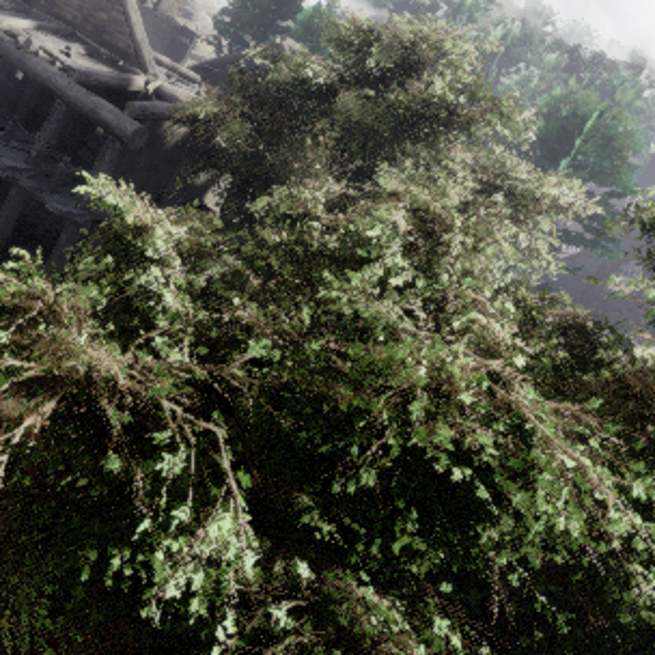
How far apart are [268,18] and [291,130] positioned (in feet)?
113

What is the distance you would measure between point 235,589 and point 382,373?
1828 mm

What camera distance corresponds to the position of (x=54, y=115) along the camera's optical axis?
50.3 feet

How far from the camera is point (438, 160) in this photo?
44.8ft

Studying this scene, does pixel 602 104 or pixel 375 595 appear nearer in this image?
pixel 375 595

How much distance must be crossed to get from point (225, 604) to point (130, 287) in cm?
262

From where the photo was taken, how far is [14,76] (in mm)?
19488

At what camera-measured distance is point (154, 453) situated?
4016 millimetres

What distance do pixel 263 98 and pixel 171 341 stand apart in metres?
9.54

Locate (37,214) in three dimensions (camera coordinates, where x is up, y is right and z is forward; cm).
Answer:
(328, -841, 1861)

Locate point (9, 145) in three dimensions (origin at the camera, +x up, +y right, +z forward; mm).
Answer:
(4692, -8217, 16179)

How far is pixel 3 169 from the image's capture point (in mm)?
15771

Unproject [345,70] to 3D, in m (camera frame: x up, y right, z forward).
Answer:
(5.08, 0.33, 13.04)

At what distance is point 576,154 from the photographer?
93.8 feet

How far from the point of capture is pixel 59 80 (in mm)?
15344

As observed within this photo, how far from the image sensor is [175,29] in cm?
4789

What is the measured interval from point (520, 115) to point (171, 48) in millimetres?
42665

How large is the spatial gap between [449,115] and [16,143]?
36.9 ft

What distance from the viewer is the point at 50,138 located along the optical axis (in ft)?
50.7
